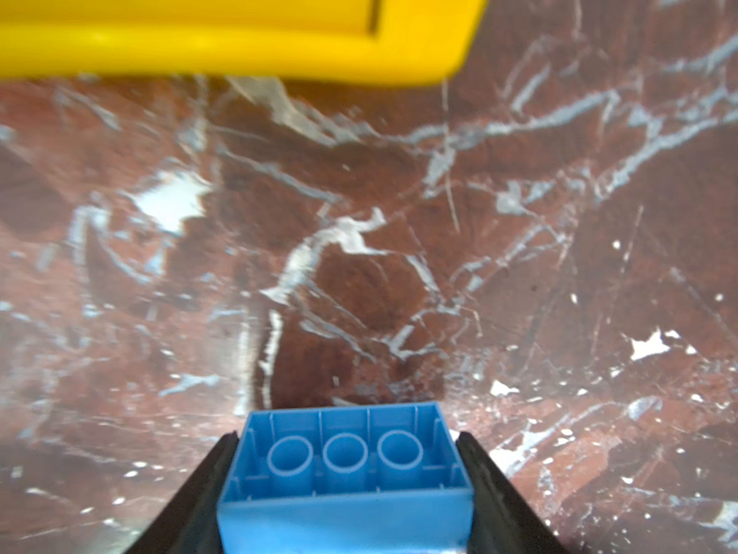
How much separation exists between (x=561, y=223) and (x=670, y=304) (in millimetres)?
47

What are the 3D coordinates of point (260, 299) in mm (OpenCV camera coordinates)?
(-34, 7, 95)

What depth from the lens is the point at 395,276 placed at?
0.097 metres

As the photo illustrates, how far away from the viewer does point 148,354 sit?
97 mm

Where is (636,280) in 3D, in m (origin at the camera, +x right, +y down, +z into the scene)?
(0.083, 0.001, 0.103)

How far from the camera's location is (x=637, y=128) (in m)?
0.090

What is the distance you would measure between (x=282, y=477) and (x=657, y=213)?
0.127 m

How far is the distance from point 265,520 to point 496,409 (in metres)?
0.081

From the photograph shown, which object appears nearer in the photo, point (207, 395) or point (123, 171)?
point (123, 171)

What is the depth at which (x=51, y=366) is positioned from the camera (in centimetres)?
9.6

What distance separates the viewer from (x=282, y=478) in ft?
0.263

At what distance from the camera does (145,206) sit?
0.278ft

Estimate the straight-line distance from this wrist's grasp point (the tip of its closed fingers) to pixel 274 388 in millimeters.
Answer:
31

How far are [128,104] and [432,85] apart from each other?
0.080m

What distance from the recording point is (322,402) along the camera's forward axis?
0.353 ft

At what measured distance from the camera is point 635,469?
126 millimetres

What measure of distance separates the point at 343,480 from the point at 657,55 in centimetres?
13.0

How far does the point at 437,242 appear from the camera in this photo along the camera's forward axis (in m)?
0.094

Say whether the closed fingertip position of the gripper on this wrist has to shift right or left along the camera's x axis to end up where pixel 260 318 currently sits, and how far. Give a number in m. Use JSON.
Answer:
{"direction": "left", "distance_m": 0.027}

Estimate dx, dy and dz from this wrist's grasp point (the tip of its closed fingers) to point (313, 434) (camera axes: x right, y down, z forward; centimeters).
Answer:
(-1.0, -0.4, 0.5)

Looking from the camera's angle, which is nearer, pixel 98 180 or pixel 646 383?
pixel 98 180

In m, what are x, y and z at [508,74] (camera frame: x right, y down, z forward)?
(0.036, -0.049, 0.083)

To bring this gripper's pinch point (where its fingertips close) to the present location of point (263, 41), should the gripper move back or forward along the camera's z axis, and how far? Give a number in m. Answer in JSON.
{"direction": "back", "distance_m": 0.046}

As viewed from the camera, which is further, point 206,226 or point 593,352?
point 593,352

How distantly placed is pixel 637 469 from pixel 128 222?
19.5cm
